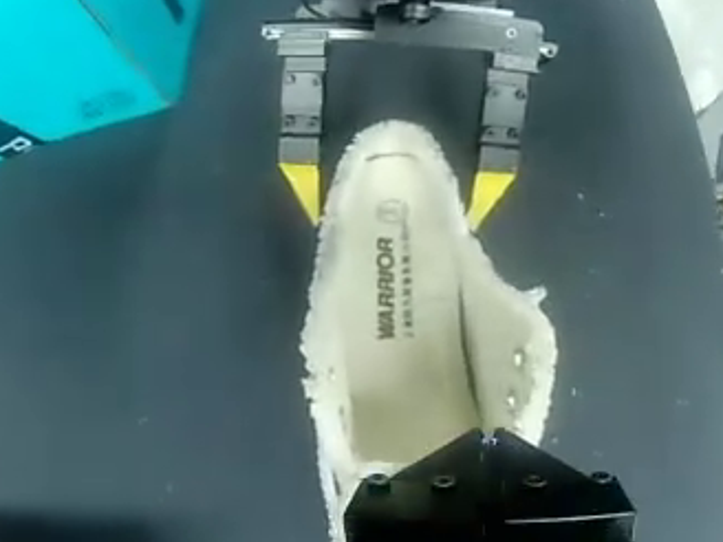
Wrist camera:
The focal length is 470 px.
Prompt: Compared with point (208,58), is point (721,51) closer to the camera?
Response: no

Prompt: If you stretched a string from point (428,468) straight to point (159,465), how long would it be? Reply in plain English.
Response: Estimated: 22.9 centimetres.

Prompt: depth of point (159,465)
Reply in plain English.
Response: About 26.0 centimetres from the camera.

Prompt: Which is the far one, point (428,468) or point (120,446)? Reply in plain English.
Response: Point (120,446) is further.

